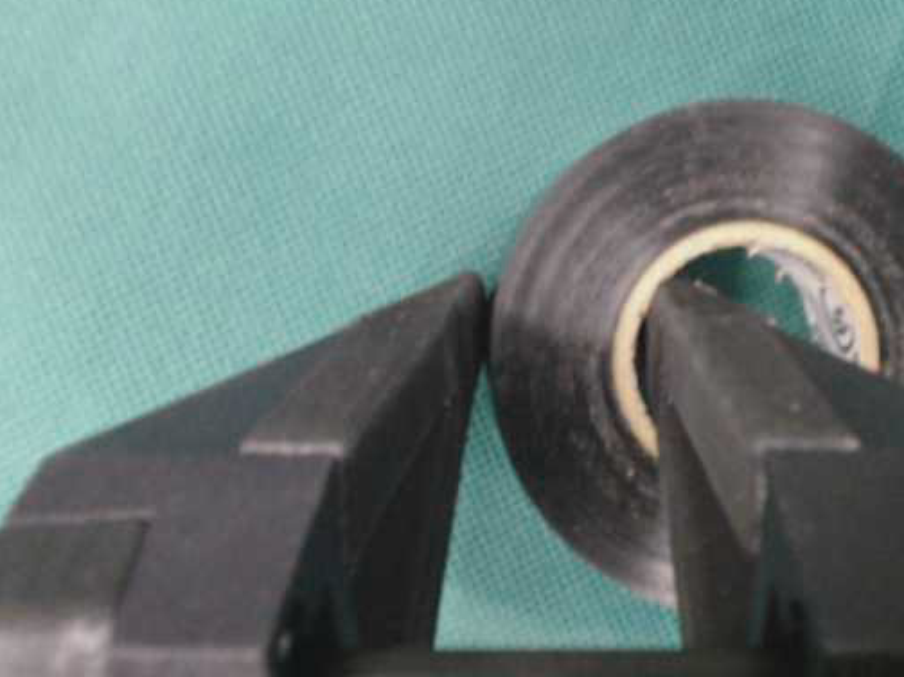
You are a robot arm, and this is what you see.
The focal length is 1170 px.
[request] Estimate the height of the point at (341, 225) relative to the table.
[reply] Roughly 0.0 centimeters.
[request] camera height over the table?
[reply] Roughly 16.8 centimeters.
